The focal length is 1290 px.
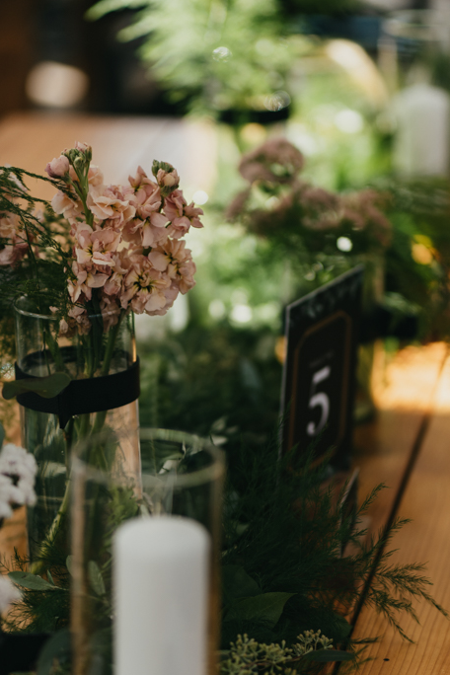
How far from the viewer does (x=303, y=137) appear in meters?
1.99

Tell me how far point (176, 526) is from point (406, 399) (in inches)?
35.9

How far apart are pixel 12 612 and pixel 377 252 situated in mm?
622

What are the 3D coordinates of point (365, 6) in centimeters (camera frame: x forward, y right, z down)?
(217, 23, -55)

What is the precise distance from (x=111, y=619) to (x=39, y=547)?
25cm

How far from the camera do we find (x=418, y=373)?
1.61 metres

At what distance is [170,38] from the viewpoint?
1.67 m

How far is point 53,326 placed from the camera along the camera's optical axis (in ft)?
3.08

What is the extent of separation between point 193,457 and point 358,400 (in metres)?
0.68

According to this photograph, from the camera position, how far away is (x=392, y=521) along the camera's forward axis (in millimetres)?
1162

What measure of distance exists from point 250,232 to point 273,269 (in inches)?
6.0

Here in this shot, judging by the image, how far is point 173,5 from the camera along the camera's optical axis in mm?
1652

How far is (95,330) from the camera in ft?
3.08

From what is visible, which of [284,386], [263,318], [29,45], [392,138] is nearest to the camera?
[284,386]

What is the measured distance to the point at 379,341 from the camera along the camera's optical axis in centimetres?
148

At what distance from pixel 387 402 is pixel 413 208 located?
23cm

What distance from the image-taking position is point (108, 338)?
94 centimetres

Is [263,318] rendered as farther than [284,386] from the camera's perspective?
Yes

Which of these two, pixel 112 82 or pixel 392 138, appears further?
pixel 112 82

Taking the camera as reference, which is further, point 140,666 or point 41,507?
point 41,507

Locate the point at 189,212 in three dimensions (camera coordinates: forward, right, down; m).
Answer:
(0.93, -0.03, -0.09)

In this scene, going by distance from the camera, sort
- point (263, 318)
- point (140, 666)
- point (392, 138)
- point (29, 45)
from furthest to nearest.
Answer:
point (29, 45), point (392, 138), point (263, 318), point (140, 666)

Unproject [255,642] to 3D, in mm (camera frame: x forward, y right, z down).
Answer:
(855, 20, 204)
